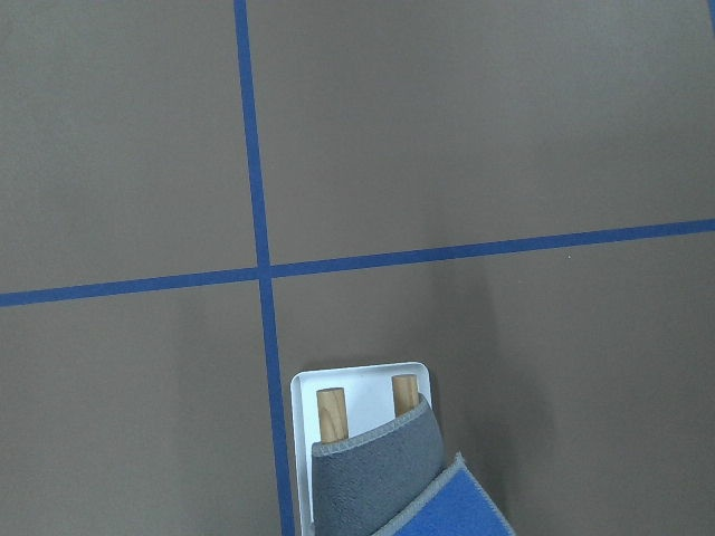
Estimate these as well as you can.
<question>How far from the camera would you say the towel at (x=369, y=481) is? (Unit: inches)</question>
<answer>10.4 in</answer>
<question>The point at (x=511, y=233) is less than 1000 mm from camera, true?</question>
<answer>yes</answer>
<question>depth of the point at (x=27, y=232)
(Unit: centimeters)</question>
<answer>41.6 cm</answer>
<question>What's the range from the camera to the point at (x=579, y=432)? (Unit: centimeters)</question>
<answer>40.5 cm</answer>
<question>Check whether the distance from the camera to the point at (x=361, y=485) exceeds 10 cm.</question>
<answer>yes</answer>
